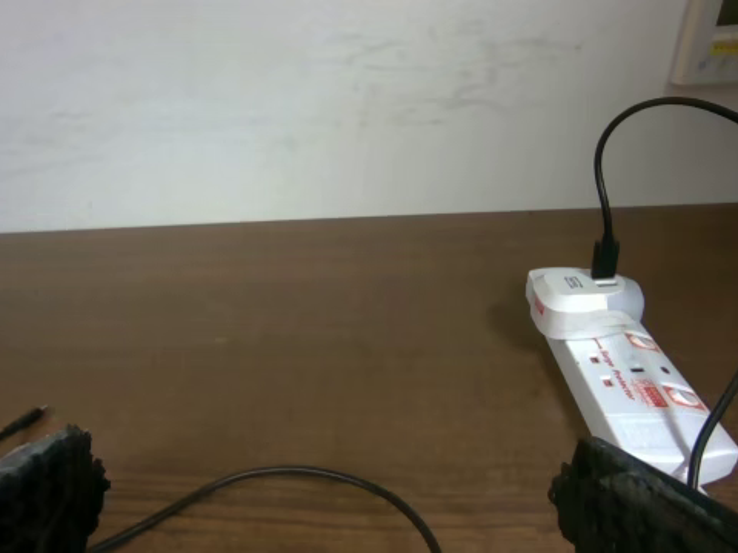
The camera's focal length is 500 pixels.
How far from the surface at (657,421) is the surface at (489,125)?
15.1 inches
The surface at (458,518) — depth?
10.7 inches
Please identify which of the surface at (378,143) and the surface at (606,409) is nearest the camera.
the surface at (606,409)
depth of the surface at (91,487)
3.5 inches
